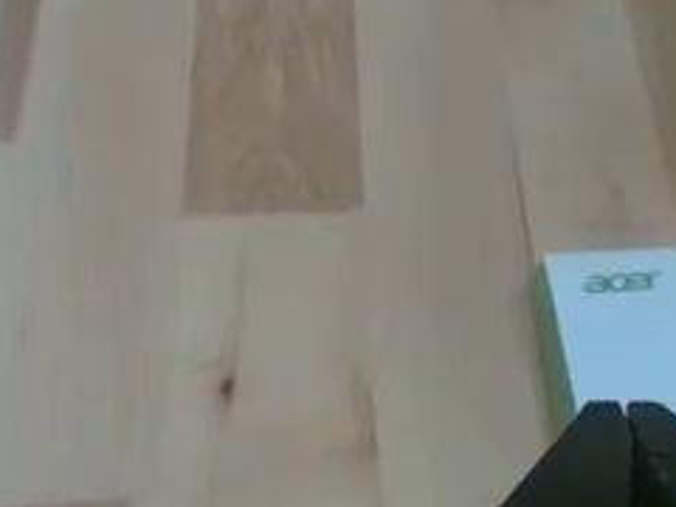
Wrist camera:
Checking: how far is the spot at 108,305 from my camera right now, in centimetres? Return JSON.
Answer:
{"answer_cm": 23.4}
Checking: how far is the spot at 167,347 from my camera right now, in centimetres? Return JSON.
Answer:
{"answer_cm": 22.7}
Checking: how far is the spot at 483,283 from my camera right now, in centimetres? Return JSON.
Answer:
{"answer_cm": 23.4}
